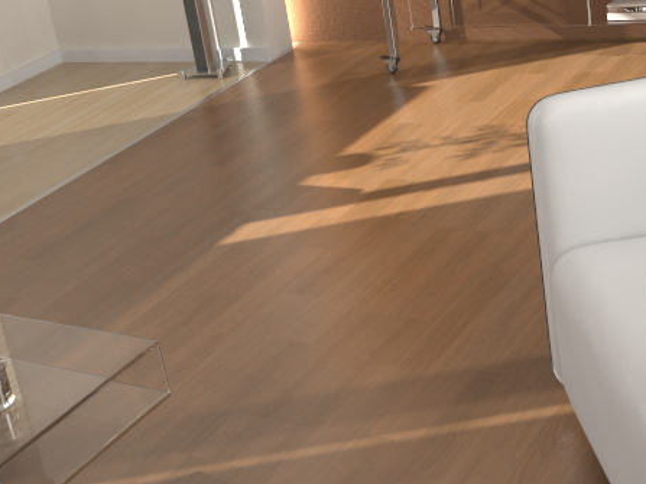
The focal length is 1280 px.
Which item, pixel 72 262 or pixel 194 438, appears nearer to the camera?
pixel 194 438

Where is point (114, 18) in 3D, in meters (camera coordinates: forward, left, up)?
(5.81, 0.95, 1.03)

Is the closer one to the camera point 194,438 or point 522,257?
point 194,438

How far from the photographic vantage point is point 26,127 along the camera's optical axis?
202 inches

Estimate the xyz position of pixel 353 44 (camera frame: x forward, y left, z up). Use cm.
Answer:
(547, -13, 84)

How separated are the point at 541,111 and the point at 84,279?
1.68 meters

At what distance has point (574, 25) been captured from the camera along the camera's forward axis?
4.52 m

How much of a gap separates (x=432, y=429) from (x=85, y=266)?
1.43m

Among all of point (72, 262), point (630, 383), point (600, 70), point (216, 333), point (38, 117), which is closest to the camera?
point (630, 383)

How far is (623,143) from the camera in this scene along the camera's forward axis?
7.81 feet

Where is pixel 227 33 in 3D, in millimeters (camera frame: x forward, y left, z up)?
(5521, 412, 900)

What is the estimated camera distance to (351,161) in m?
4.16

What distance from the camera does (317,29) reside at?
5580 mm

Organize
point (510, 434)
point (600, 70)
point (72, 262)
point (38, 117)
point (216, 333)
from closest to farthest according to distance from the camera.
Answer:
point (510, 434) < point (216, 333) < point (72, 262) < point (600, 70) < point (38, 117)

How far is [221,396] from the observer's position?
2.89 metres

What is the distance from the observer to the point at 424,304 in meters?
3.16

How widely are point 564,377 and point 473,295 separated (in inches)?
27.2

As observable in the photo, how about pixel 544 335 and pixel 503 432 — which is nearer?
pixel 503 432

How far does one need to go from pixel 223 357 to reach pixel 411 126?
157cm

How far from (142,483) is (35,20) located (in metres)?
3.78

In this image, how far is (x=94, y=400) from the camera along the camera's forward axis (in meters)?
2.38

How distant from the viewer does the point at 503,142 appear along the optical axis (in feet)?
13.4

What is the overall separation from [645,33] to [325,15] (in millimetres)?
1357
